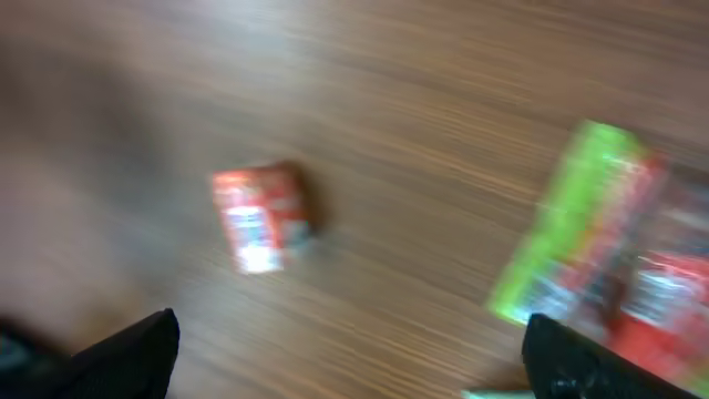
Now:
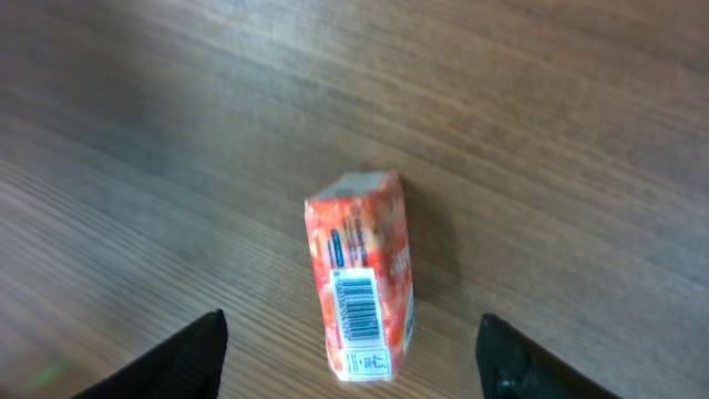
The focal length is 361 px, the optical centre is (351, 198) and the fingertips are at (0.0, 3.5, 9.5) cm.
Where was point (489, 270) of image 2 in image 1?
[354, 216]
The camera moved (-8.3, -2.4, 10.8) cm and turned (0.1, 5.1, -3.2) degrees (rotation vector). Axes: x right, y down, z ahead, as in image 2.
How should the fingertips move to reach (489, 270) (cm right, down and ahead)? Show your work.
In image 1: (354, 216)
Lens distortion: small
Corrected for the turn = (354, 216) rotated by (-0.1, -5.1, 3.2) degrees = (321, 216)
Parallax in x = 321 - 489 = -168 px
Pixels from centre = 321 - 351 = -30 px
Depth = (focal length * move right - pixels from centre * move ahead) / parallax = (361 * (-8.3) - (-30) * 10.8) / (-168) = (-2996.3 - (-324)) / (-168) = -2672.3 / (-168) = 15.9 cm
Right of the camera = (x - centre x) * depth / focal length = (489 - 351) * 15.9 / 361 = 6.1 cm
Down from the camera = (y - centre y) * depth / focal length = (270 - 198) * 15.9 / 361 = 3.2 cm
Offset = (right, down, depth) - fingertips = (6.1, 3.2, 15.9) - (0.0, 3.5, 9.5) = (6.1, -0.3, 6.4) cm
Between the fingers? no
